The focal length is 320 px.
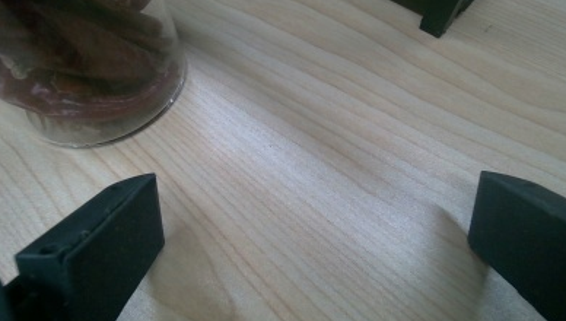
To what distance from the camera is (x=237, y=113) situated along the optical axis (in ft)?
0.38

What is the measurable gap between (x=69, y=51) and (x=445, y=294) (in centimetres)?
12.3

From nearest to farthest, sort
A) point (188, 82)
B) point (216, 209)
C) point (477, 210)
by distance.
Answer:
point (477, 210)
point (216, 209)
point (188, 82)

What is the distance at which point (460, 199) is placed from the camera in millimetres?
101

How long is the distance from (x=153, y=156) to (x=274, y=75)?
0.06m

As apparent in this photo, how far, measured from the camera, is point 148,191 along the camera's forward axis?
0.244 feet

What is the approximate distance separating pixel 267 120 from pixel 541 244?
8.4 cm

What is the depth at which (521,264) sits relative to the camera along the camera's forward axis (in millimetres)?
69

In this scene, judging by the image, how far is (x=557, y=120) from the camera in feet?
0.38

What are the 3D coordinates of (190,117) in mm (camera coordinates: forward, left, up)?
(116, 34, 16)

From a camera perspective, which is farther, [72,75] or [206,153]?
[206,153]

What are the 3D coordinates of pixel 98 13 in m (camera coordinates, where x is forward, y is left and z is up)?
(0.084, 0.049, 0.039)

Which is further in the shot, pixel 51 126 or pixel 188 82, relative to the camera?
pixel 188 82

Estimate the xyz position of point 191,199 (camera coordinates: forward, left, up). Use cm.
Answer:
(10.2, 2.9, -1.2)

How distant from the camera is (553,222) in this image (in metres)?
0.06

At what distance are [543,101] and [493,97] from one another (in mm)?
18

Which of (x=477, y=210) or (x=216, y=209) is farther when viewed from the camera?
(x=216, y=209)

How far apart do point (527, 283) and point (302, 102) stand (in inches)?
3.30

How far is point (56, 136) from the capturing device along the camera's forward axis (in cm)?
10.7

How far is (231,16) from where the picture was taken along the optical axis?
0.463ft

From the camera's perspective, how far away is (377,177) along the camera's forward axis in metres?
0.10

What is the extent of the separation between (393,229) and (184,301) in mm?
64

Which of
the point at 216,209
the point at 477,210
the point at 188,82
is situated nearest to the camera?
the point at 477,210
